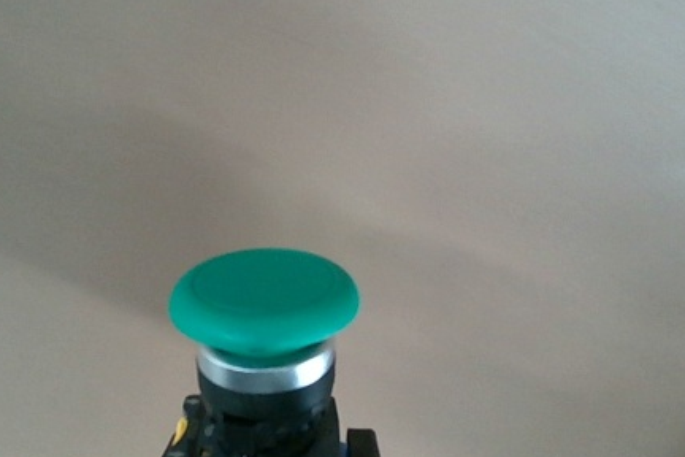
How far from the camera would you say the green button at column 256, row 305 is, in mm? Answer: approximately 130 millimetres
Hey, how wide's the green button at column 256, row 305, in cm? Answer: approximately 4 centimetres
